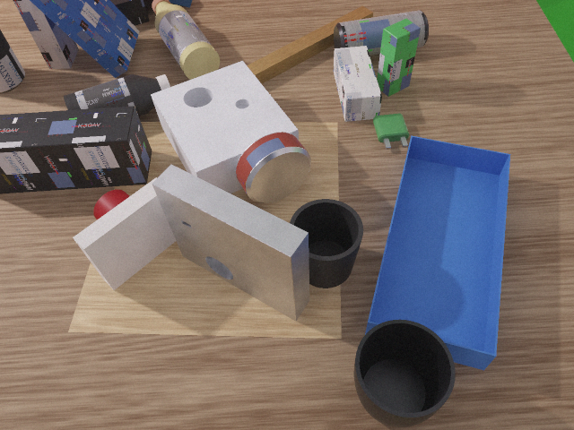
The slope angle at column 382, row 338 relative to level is 86 degrees.
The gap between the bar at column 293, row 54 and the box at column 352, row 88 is 4.8 cm.
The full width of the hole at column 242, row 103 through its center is 1.8 cm.
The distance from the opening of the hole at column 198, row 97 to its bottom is 2.5 cm.
